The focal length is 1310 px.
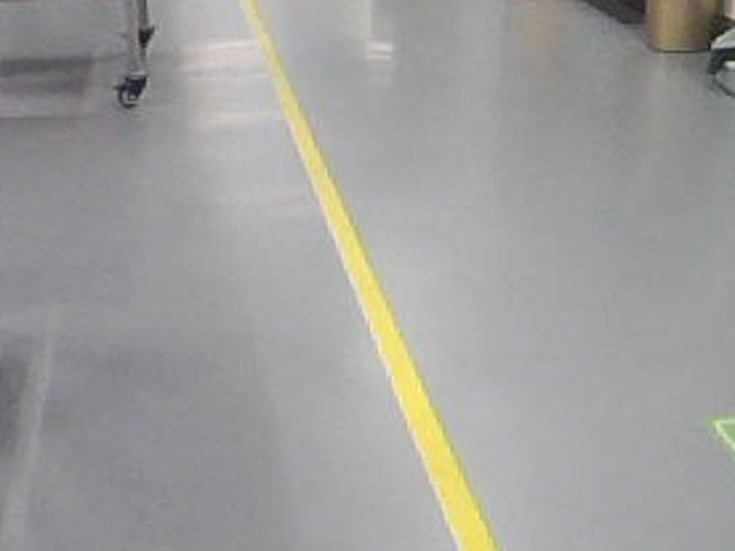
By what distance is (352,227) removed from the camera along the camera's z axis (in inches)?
123.84

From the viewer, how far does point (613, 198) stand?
3.368 m

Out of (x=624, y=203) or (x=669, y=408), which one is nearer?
(x=669, y=408)

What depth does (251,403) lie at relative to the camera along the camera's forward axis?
231.1cm

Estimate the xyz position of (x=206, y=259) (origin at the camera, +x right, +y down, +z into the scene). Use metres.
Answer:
(-0.361, -0.035, 2.954)

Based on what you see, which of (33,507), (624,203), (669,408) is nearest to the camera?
(33,507)

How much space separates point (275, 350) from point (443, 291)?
17.70 inches

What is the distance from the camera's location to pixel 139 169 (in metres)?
3.570

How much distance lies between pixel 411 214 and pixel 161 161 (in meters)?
0.804

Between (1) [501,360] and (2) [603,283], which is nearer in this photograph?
(1) [501,360]

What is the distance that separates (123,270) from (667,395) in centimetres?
122.7

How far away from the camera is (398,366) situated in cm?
245.3

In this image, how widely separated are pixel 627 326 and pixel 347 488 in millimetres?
835

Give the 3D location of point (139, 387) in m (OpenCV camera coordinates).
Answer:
(-0.411, 0.203, 2.366)

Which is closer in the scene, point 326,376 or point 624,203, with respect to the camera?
point 326,376

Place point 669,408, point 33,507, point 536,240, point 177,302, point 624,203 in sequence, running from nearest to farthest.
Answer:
point 33,507
point 669,408
point 177,302
point 536,240
point 624,203

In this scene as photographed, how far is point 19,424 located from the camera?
7.331 ft

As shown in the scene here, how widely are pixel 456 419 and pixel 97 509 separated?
638 millimetres

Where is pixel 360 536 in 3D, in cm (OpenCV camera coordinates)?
(-0.9, 38.5, 191.6)

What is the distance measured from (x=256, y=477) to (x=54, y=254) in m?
1.122

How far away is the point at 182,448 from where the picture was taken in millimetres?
2156

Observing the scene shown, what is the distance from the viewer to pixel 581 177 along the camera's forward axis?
11.515ft

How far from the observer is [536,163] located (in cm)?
363.5
